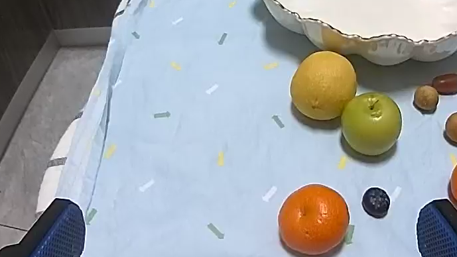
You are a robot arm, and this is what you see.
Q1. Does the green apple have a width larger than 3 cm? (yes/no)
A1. yes

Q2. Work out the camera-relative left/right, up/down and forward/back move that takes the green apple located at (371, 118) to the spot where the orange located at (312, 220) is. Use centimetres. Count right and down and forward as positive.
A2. (-5.1, +6.0, -5.0)

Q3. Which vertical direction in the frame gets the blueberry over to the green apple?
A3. up

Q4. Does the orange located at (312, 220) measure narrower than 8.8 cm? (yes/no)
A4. yes

